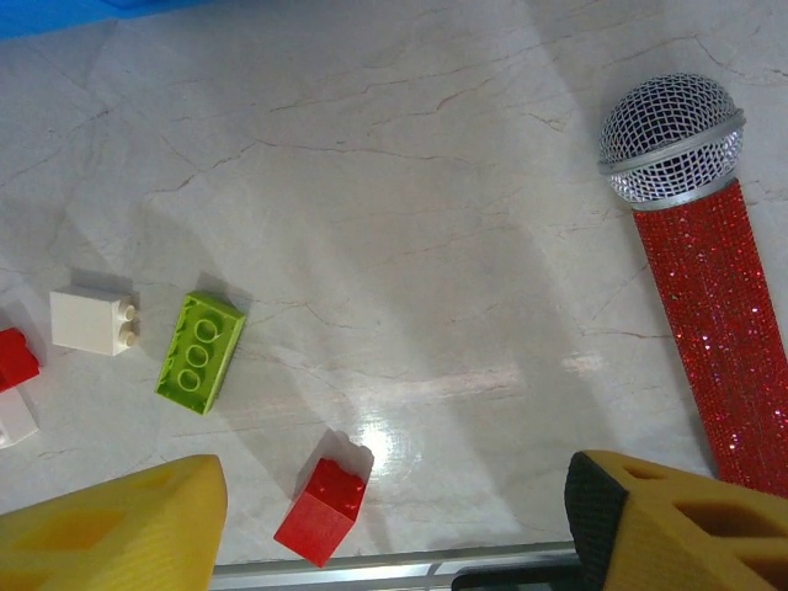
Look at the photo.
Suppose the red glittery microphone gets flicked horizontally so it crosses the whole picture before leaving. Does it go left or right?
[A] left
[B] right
A
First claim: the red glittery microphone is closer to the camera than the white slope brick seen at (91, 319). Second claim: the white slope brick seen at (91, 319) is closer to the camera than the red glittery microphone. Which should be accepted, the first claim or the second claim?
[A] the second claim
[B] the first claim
B
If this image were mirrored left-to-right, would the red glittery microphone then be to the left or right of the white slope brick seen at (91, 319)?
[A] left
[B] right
A
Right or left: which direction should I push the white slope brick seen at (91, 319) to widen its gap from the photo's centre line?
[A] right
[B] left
B
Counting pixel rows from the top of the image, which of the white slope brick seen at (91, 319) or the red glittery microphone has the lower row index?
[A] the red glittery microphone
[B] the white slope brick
A
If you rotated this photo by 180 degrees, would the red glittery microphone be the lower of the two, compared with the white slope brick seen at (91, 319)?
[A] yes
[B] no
A
